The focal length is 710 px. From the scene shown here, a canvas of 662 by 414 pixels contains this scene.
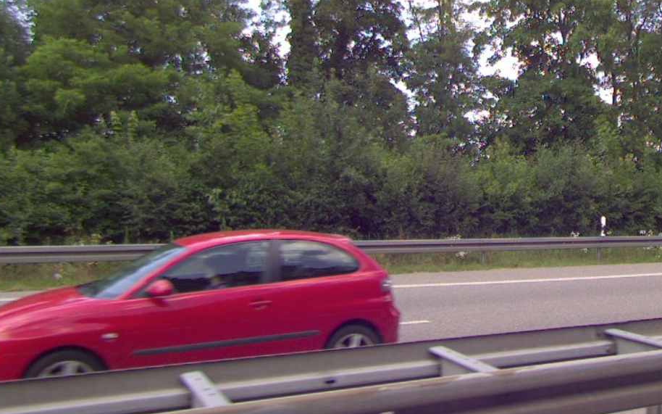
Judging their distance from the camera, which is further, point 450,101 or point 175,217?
point 450,101

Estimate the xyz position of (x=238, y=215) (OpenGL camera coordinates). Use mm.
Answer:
(-2161, -208, -18177)

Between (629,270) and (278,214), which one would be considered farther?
(278,214)

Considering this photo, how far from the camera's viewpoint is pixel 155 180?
57.6 ft

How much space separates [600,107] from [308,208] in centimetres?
2883

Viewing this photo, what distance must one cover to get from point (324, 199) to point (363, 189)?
5.74 feet

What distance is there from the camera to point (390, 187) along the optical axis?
1951 cm

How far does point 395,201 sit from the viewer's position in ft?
64.5

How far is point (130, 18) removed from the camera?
108 feet

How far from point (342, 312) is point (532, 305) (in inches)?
212

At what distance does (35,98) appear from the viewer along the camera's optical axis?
98.5 feet

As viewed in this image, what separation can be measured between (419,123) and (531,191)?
64.9 feet

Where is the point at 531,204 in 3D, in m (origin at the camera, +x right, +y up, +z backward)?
(6.01, 0.05, -20.77)

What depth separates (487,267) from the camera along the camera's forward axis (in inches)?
300

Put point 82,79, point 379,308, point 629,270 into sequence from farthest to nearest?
point 82,79
point 629,270
point 379,308

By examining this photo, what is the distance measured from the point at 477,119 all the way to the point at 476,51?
27.5 feet

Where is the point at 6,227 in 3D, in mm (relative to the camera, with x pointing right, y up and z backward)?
(-6597, -399, -16380)

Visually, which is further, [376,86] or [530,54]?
[530,54]

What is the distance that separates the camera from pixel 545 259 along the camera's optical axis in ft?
62.0

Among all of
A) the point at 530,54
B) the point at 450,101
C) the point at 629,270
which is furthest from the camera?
the point at 530,54

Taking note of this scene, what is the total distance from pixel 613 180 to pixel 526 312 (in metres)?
13.4

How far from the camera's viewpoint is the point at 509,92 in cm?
4387

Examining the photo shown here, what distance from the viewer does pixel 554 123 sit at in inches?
1689
